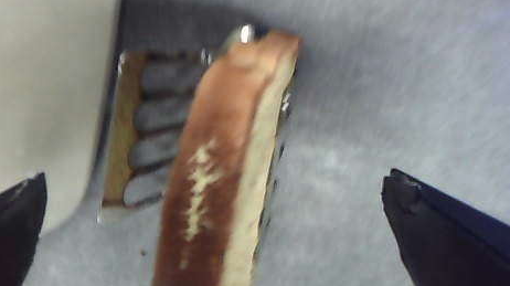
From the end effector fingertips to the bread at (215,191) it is 0.7 centimeters.
